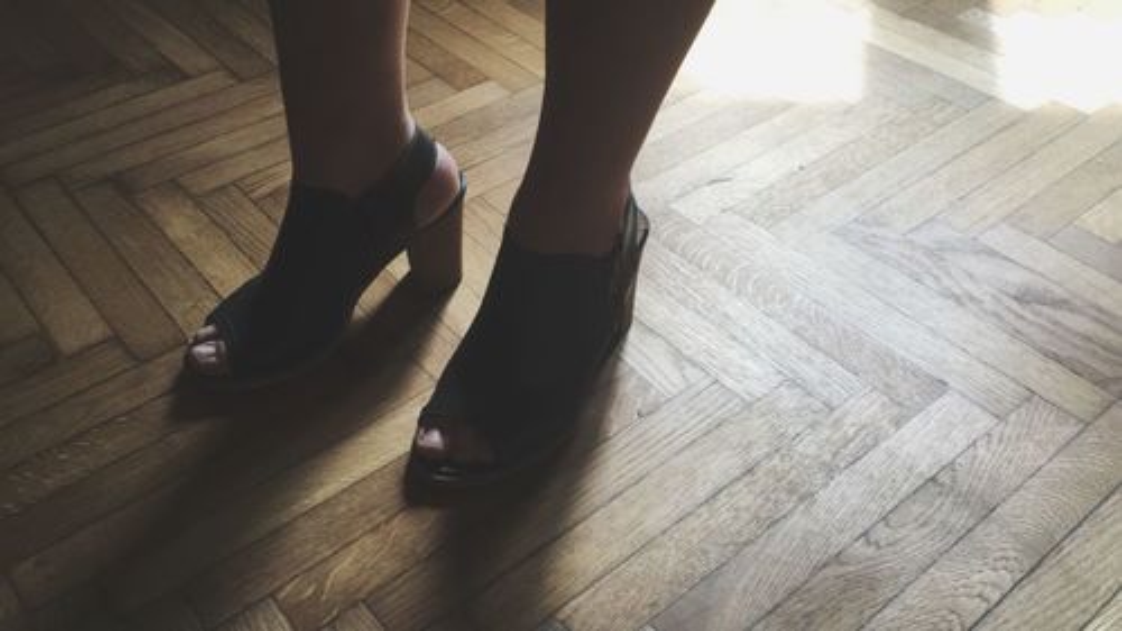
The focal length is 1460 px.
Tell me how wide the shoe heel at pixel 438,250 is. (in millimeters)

approximately 38 millimeters

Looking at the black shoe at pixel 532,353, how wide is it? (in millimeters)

approximately 86 millimeters

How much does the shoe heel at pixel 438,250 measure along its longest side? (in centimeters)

approximately 8.0 centimeters

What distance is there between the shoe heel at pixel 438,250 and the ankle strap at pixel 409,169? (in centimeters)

approximately 7.5 centimeters

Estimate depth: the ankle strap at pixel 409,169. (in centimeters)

approximately 99.6 centimeters

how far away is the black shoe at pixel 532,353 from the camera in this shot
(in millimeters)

approximately 928 millimeters

